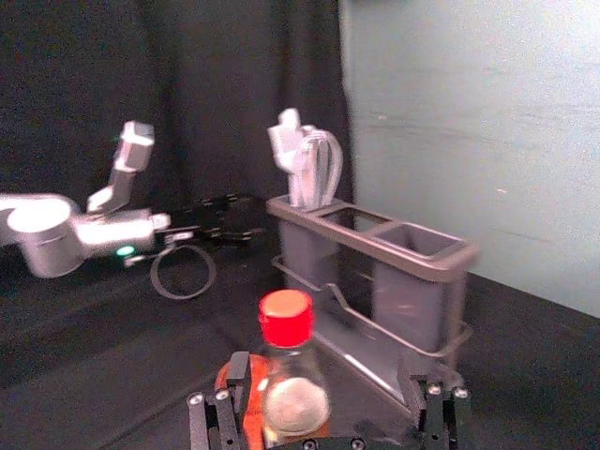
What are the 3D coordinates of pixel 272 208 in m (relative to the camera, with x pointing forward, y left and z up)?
(0.434, 0.032, 0.020)

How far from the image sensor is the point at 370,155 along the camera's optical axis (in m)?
1.040

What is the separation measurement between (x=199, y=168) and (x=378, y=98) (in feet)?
1.655

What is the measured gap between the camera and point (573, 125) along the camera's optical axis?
0.659m

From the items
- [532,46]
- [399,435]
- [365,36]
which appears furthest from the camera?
[365,36]

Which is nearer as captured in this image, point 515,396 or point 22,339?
point 515,396

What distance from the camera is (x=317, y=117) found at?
104.1 centimetres

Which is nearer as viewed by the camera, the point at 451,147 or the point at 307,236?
the point at 307,236

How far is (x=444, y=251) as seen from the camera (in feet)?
0.943

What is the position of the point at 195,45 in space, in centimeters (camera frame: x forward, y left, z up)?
(87.2, 24.7, 42.9)

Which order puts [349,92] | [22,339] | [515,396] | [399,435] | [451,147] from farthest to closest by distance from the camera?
[349,92]
[451,147]
[22,339]
[515,396]
[399,435]

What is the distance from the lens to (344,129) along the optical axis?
41.01 inches

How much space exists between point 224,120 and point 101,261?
474 millimetres

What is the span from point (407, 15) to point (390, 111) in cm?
21.6

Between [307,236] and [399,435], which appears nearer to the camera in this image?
[399,435]

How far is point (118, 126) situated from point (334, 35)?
589mm

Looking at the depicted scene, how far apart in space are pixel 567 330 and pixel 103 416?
20.56 inches

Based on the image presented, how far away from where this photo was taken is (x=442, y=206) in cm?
91.1

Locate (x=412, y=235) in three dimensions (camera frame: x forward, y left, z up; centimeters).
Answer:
(34.5, -10.5, -0.9)

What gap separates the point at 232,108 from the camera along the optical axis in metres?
0.961

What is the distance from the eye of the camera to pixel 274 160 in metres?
1.059

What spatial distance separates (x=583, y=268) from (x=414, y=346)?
0.600m

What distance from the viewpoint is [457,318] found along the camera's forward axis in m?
0.303
